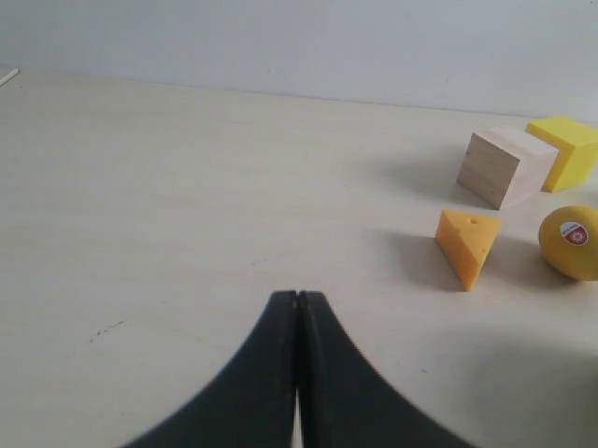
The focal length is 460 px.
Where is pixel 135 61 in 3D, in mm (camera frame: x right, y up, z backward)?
(-223, 196, -638)

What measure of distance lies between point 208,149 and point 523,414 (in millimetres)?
381

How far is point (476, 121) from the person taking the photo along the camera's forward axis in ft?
2.11

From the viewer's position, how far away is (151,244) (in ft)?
1.25

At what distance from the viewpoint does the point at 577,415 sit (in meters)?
0.29

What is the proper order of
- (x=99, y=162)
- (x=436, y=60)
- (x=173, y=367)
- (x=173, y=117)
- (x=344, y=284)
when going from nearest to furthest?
1. (x=173, y=367)
2. (x=344, y=284)
3. (x=99, y=162)
4. (x=173, y=117)
5. (x=436, y=60)

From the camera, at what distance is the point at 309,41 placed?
623 mm

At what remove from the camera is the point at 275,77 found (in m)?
0.65

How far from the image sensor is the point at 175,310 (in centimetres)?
32.6

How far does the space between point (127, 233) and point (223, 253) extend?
0.276 ft

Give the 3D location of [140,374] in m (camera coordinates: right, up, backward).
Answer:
(-0.096, -0.105, -0.284)

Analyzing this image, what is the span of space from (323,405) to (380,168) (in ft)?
1.51

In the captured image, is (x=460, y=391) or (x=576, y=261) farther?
(x=576, y=261)

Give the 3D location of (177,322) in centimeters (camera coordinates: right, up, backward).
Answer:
(-8.3, -8.2, -31.8)

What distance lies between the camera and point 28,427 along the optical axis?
252mm

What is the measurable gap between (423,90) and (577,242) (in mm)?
365

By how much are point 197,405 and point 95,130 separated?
1.706ft

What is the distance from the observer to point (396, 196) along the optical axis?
1.548 ft

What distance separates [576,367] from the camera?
12.47 inches

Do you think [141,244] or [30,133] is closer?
[141,244]

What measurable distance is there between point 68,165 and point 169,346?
25.5 centimetres

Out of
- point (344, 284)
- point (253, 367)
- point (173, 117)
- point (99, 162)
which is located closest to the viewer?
point (253, 367)

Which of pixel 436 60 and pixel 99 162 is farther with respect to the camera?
pixel 436 60
